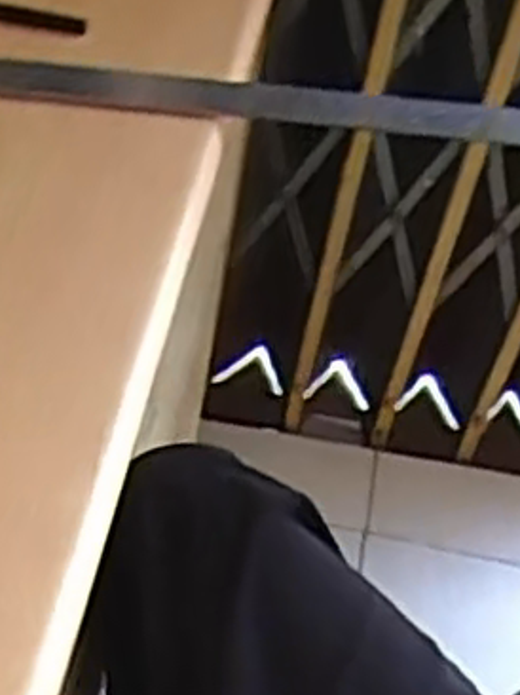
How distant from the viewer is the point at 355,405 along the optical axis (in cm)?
151.9

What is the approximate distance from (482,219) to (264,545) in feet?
2.17

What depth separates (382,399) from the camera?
142.7 cm

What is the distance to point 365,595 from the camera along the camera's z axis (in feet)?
2.20

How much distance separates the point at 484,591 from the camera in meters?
1.34

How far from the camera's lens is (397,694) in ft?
1.98

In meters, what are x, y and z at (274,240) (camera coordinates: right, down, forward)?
(0.013, -0.111, 1.315)

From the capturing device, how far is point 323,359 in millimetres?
1464

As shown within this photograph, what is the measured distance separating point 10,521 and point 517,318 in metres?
1.02

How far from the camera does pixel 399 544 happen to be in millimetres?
1360

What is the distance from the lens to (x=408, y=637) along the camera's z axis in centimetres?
64.8

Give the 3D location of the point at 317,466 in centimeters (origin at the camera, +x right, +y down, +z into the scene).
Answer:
(6.7, 14.0, 142.3)

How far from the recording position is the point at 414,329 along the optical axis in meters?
1.37

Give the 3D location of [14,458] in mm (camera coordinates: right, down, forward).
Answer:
(-88, 39, 424)
